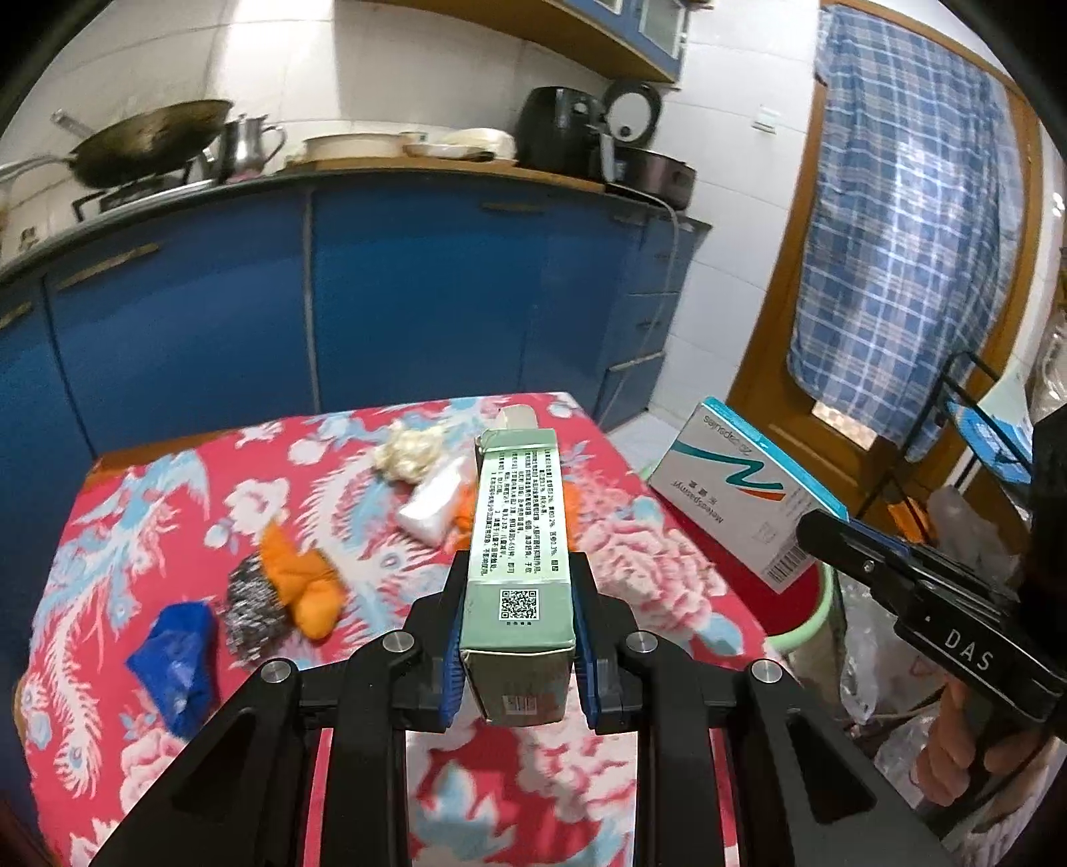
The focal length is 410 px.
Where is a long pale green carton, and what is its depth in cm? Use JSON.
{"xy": [517, 639], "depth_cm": 8.3}
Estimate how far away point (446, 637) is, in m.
0.08
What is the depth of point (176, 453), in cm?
30.1
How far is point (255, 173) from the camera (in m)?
0.56
